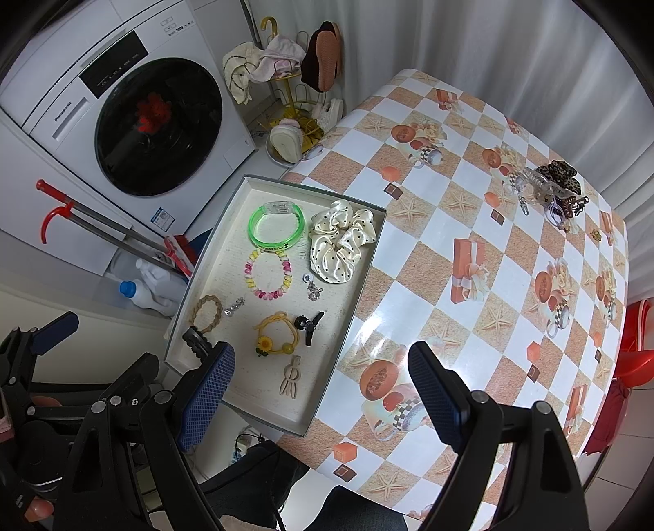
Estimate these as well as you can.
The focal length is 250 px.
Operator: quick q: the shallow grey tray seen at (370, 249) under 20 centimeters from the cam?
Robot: no
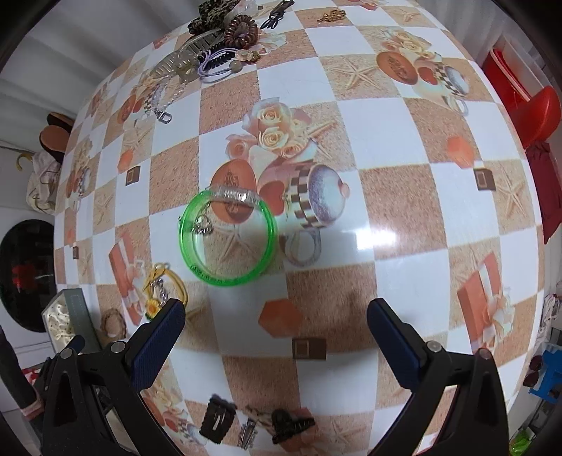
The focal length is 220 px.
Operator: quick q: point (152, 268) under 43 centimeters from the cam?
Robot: yes
